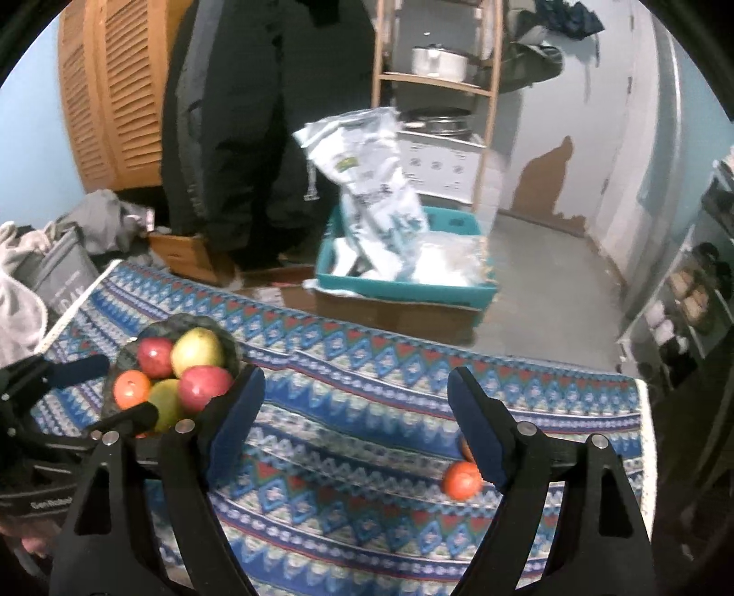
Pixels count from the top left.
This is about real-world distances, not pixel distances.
Distance from the point at (286, 266) to the point at (369, 359)?

60.5 cm

Quick sanity check: the point at (350, 183) more than 100 cm out from the camera? (Y/N)

N

Judging from the image, how far is the point at (390, 220) from the point at (145, 329)?

48.4 cm

Compare the depth of the point at (286, 266) and the point at (390, 220); which is closer to the camera?

The point at (390, 220)

